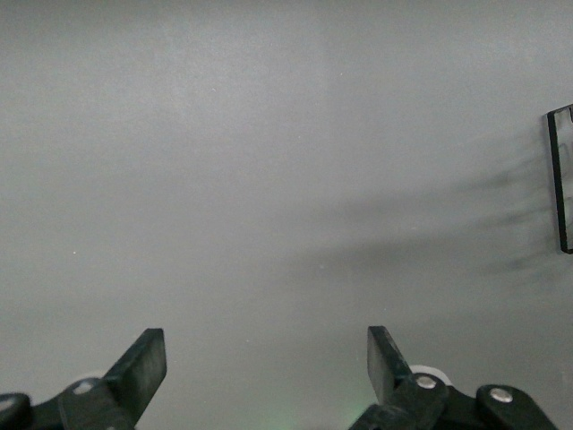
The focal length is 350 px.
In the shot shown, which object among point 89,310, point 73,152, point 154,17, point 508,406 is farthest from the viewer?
point 89,310

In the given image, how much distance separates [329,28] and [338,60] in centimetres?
4.4

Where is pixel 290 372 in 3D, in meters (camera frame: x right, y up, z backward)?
(0.002, -0.269, -0.606)

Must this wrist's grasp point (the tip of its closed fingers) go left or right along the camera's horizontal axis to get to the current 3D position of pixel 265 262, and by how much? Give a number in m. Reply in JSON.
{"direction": "left", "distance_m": 0.028}

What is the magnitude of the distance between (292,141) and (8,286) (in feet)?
1.719

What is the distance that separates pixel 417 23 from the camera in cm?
47.1

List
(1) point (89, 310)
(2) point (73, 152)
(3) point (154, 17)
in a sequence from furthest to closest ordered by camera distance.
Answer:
(1) point (89, 310) > (2) point (73, 152) > (3) point (154, 17)

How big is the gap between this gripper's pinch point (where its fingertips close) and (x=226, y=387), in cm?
52.0

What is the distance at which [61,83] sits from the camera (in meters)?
0.492

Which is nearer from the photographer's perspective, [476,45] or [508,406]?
[508,406]

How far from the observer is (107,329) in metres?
0.589

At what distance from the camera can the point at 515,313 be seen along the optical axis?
57.6 centimetres

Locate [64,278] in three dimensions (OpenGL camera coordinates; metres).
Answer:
(-0.371, -0.098, -0.566)

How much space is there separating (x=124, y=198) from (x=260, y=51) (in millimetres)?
299

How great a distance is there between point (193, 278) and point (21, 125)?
34.0cm

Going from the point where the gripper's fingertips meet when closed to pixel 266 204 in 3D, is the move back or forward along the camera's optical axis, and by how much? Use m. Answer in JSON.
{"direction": "forward", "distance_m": 0.370}

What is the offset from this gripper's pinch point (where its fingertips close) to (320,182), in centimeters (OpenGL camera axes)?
(5.8, 11.7, -36.1)

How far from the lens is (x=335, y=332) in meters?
0.587

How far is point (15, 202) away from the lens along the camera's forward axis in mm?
535

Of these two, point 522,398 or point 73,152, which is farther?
point 73,152

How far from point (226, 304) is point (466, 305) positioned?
0.399 meters

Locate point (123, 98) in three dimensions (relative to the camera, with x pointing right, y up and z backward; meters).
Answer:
(-0.240, 0.174, -0.497)

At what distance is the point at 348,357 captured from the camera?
0.598 meters

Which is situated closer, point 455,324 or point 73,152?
point 73,152

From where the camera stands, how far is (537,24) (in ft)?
1.545

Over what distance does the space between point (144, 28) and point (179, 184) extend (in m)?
0.220

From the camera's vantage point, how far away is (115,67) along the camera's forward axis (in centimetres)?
48.7
